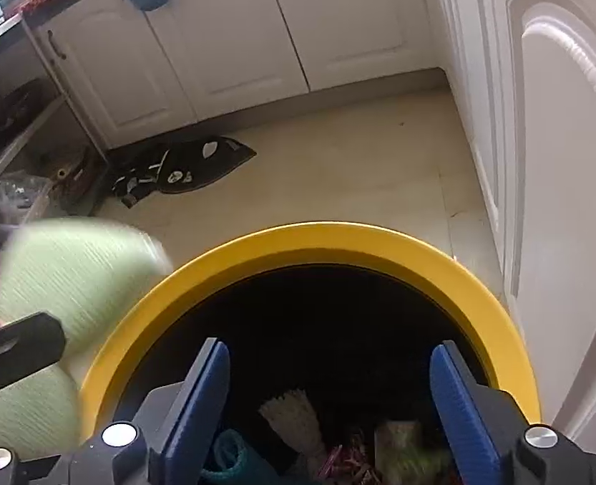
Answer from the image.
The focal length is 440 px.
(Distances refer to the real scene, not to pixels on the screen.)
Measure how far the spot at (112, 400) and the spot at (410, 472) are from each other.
About 258 millimetres apart.

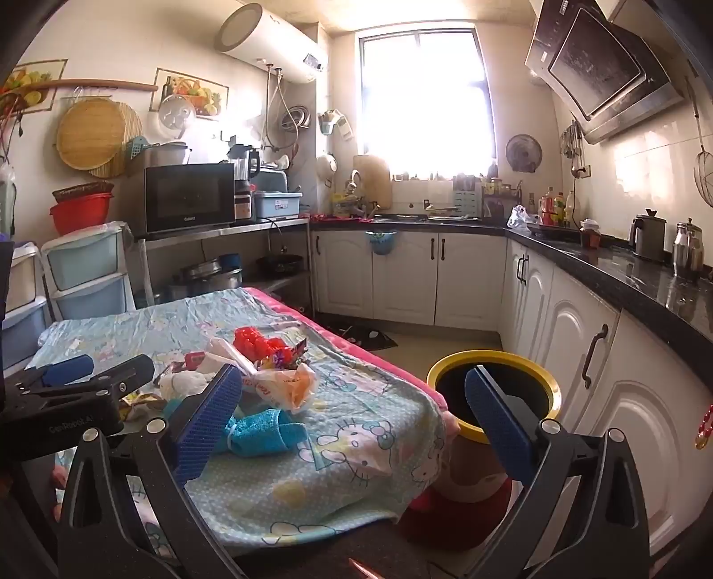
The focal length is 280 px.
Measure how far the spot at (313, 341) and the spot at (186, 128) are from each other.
About 1390 millimetres apart.

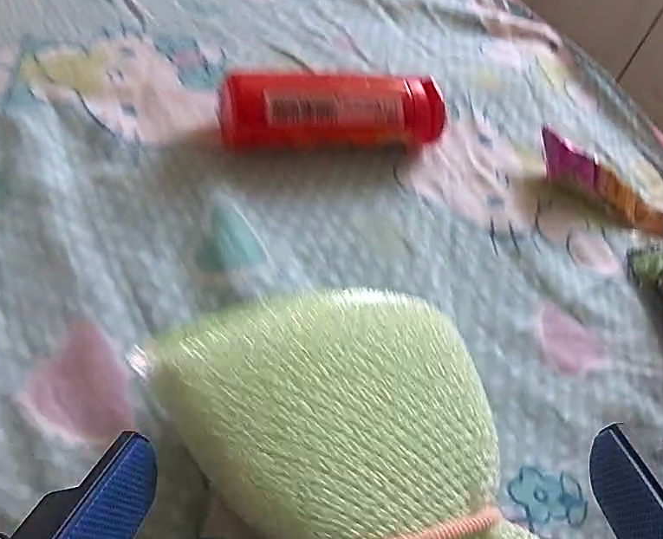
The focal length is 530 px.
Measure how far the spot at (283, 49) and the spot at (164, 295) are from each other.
About 155 millimetres apart.

